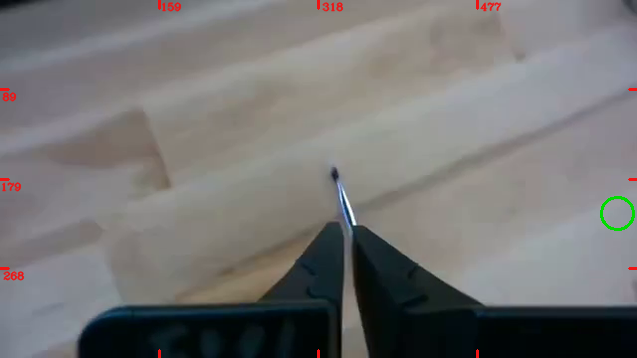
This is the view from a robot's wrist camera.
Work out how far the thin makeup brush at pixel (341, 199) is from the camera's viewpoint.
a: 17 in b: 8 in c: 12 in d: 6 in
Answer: d: 6 in
